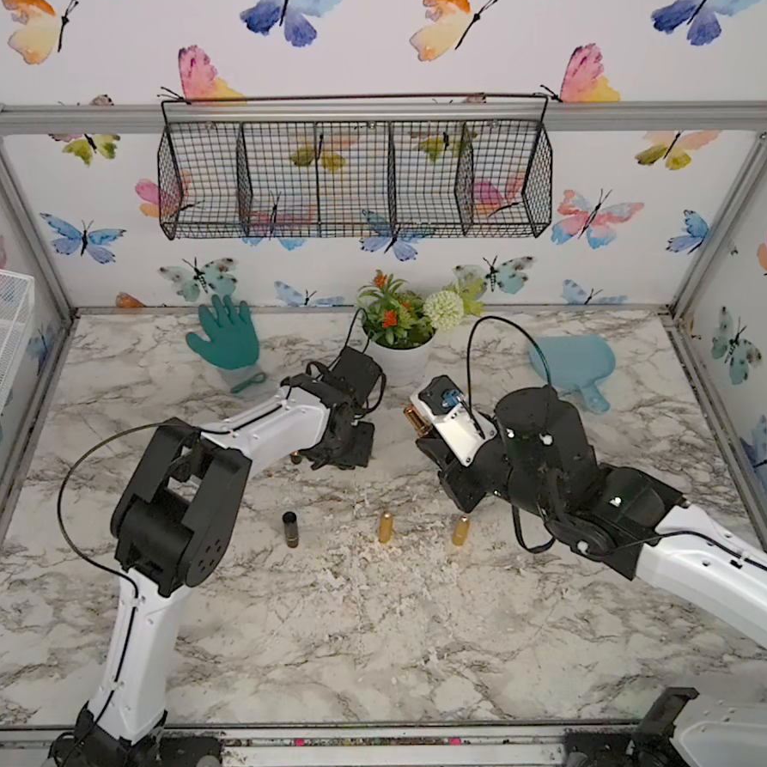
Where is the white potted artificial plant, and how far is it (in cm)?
(385, 304), 100.7 cm
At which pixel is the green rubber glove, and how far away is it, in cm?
(231, 347), 118.4 cm
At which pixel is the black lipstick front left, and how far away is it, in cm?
(292, 533), 91.3 cm
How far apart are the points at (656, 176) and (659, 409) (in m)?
0.38
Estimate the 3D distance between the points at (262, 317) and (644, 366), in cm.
70.5
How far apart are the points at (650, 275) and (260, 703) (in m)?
0.99
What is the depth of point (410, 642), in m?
0.85
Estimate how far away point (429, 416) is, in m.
0.66
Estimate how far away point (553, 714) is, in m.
0.80
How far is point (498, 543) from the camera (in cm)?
93.7
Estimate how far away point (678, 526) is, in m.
0.52
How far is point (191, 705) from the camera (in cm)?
80.6
